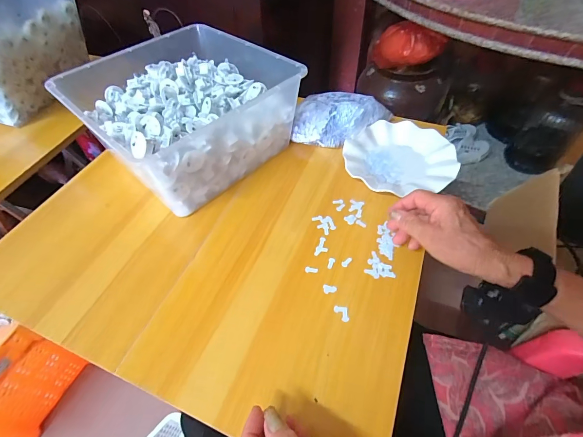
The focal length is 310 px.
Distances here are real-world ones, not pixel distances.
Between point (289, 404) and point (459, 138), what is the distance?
114.3 cm

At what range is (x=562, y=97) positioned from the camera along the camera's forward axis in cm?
93.5

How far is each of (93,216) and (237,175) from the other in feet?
0.794

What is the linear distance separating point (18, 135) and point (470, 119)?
1464 millimetres

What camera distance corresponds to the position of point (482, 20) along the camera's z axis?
0.719 meters

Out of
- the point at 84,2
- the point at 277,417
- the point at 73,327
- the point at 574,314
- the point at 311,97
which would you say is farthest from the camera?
the point at 84,2

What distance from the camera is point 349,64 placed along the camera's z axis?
1.339 meters

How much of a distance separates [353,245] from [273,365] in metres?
0.193

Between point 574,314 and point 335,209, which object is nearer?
point 574,314

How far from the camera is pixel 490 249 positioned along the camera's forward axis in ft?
1.071

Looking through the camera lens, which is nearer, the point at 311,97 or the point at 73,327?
the point at 73,327

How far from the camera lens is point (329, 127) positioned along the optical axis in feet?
1.844

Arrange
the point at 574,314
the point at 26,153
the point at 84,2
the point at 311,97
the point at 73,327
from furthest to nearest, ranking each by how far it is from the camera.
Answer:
the point at 84,2
the point at 26,153
the point at 311,97
the point at 73,327
the point at 574,314

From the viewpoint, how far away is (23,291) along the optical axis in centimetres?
42.1

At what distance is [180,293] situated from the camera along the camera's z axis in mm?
395

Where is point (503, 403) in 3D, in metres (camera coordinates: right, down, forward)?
(0.250, 0.218, 0.368)

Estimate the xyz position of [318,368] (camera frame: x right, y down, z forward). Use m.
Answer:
(0.029, 0.166, 0.345)

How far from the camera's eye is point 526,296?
1.066ft

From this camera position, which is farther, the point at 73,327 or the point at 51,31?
the point at 51,31

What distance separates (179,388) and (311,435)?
0.143 m

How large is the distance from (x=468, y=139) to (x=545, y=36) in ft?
1.598

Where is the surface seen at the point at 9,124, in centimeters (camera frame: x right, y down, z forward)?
(-58.8, -19.6, 65.0)

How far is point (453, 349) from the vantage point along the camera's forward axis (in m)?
0.433
